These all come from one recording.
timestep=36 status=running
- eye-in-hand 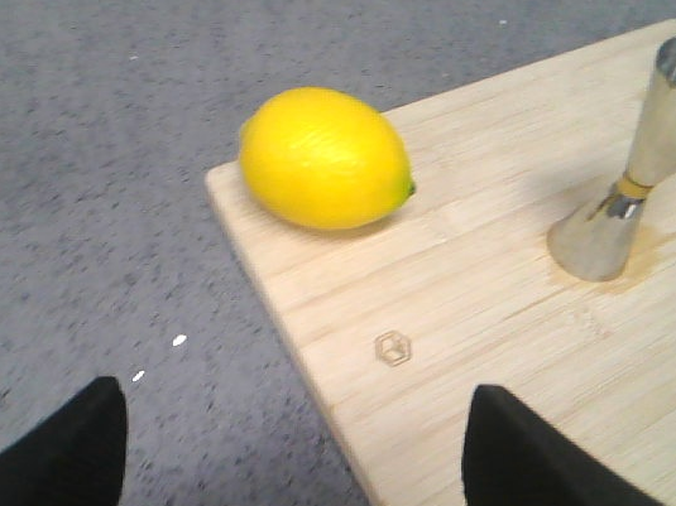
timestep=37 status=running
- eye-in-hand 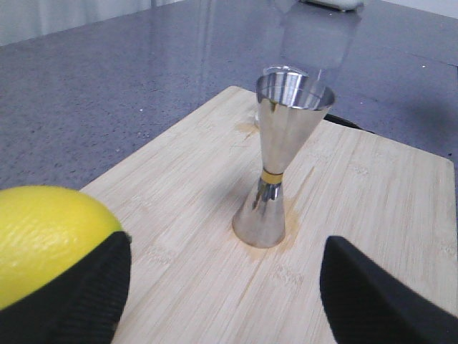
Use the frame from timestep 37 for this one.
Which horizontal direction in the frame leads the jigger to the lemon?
left
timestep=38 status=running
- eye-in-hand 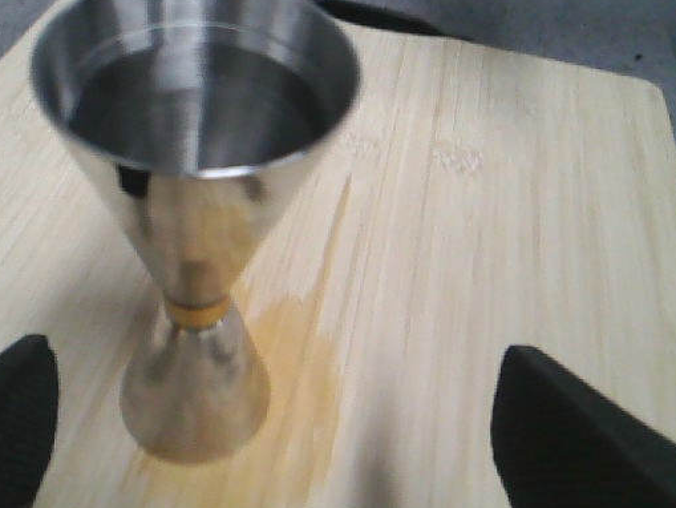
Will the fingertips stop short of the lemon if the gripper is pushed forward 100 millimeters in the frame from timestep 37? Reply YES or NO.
NO
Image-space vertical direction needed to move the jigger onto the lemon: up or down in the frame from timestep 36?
up
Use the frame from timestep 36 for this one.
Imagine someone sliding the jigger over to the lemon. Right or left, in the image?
left
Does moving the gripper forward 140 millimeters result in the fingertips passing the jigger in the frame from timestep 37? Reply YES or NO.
YES
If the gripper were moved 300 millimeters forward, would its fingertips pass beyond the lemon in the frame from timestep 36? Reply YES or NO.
YES
